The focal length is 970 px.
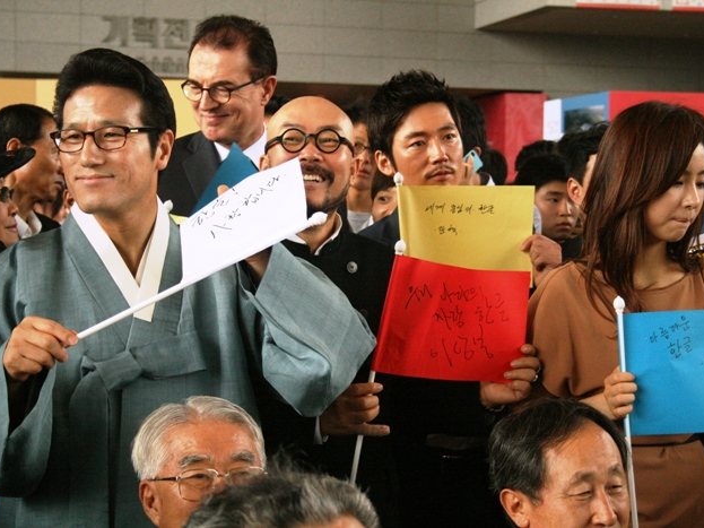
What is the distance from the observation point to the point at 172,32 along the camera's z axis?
10.5 meters

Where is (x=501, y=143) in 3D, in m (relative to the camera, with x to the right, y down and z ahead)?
(1.80, -1.46, 11.67)

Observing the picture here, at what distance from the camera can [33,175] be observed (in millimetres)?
3622

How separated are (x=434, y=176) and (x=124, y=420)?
4.21 ft

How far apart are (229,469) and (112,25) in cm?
952

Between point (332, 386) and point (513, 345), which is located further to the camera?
point (513, 345)

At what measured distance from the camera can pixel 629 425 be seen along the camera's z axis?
200 cm

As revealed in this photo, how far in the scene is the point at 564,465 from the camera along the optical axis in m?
1.80

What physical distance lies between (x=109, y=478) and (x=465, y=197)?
1.14m

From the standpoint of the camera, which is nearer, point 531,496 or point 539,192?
point 531,496

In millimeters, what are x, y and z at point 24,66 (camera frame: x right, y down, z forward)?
(-3451, -2083, 10235)

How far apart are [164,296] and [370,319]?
28.1 inches

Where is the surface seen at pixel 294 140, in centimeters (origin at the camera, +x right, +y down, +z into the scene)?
(-14, -29, 230)

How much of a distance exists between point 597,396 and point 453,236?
1.94ft

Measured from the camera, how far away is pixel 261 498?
1.01 meters

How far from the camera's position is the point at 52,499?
1763mm

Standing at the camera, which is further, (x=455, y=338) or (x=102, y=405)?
(x=455, y=338)

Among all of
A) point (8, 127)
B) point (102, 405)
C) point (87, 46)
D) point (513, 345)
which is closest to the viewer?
point (102, 405)

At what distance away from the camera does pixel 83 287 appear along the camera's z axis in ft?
6.05

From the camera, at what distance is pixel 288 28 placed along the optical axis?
1101 centimetres

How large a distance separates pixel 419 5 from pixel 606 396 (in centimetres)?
990

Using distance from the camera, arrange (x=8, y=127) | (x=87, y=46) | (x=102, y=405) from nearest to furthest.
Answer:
1. (x=102, y=405)
2. (x=8, y=127)
3. (x=87, y=46)

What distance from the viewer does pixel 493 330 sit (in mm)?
2193
